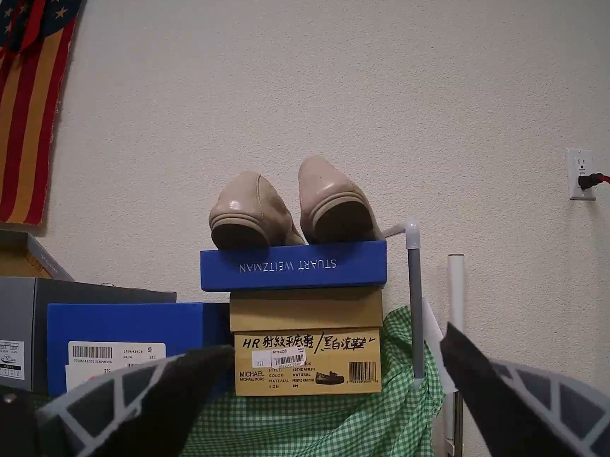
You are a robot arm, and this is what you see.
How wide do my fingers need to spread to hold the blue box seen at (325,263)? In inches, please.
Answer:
1.5 in
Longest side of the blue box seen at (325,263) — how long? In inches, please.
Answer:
6.5 in
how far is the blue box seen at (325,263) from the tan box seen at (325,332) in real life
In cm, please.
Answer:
7.2 cm
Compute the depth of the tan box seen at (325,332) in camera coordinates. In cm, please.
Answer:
32.4 cm
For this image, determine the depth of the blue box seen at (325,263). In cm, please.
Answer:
29.2 cm
